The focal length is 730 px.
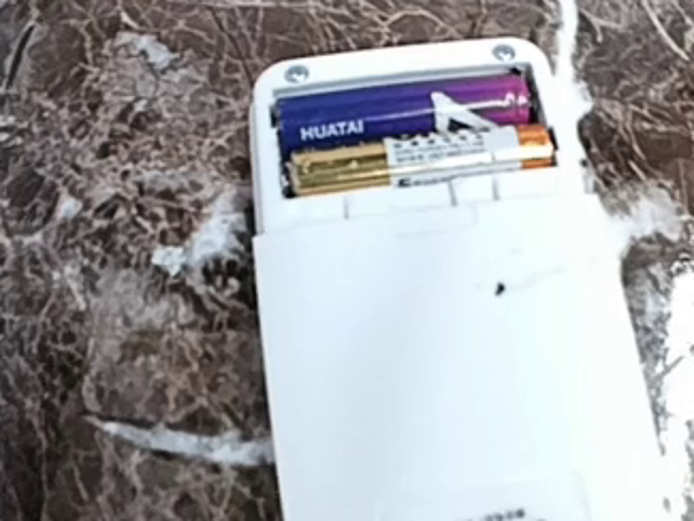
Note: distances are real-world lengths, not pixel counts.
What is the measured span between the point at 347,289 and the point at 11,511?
7.0cm

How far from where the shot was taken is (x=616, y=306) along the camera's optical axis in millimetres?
103

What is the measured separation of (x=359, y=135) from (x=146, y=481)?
66 millimetres

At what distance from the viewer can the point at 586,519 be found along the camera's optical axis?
0.297 feet

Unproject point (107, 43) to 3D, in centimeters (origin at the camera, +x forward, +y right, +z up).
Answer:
(14.8, -5.2, 4.7)

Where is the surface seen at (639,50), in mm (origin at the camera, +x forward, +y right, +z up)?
(140, 59, 45)

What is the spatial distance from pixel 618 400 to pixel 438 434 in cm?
2.6

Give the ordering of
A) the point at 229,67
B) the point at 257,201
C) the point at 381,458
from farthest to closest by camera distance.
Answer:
1. the point at 229,67
2. the point at 257,201
3. the point at 381,458

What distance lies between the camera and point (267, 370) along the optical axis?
10.2cm

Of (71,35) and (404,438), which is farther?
(71,35)

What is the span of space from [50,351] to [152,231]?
0.028 m

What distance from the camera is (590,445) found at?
95mm

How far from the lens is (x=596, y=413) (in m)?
0.096

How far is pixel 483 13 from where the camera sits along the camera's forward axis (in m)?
0.145

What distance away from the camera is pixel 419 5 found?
147 mm

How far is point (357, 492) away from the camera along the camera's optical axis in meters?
0.094

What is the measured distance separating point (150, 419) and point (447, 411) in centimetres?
5.1

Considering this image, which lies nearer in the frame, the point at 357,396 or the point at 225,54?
the point at 357,396

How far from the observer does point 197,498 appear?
112 mm

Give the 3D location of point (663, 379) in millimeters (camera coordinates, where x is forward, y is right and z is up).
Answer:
(114, 53, -19)

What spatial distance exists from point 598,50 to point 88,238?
106mm

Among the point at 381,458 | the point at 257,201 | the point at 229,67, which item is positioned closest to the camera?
the point at 381,458
